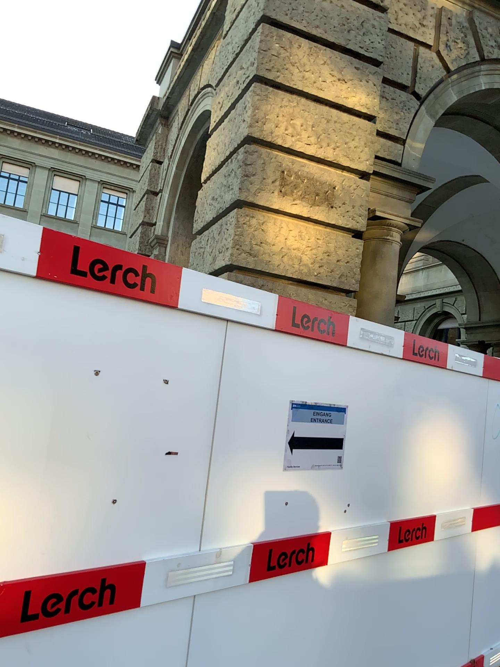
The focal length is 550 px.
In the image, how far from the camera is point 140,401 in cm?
185

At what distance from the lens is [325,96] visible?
15.1 feet

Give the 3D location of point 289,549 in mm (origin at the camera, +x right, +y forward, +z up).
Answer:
(170, 2354, -949)

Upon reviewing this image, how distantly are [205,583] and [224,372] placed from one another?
779 millimetres

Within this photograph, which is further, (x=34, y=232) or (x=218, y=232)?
(x=218, y=232)

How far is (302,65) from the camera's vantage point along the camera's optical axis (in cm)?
454

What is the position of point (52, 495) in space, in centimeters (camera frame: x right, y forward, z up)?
(-58, 164, -50)

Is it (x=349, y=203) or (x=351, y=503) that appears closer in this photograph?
(x=351, y=503)

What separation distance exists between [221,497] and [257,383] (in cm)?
46

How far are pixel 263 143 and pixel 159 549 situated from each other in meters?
3.34

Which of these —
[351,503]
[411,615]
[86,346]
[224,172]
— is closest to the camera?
[86,346]

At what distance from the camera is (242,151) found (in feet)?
14.3

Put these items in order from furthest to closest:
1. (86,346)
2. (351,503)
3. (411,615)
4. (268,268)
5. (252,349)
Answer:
1. (268,268)
2. (411,615)
3. (351,503)
4. (252,349)
5. (86,346)

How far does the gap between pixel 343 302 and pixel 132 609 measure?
3231mm

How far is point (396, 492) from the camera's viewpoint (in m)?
2.98

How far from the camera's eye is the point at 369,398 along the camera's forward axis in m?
2.79

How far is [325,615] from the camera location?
2564mm

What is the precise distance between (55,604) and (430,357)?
2344mm

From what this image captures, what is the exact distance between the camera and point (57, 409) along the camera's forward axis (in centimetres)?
165

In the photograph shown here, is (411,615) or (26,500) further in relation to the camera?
(411,615)

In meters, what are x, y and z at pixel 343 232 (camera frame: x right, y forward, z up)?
(0.79, 4.60, 0.78)

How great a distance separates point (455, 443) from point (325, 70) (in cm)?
316

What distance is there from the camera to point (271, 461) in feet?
7.56
